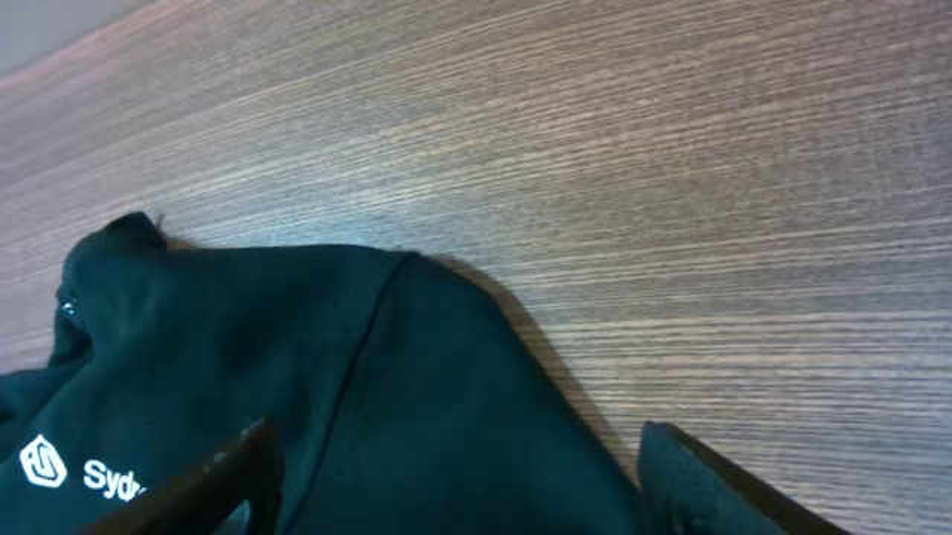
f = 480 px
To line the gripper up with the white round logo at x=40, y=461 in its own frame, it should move 19.0 cm left and 9.5 cm down.
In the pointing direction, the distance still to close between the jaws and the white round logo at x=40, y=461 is 8.3 cm.
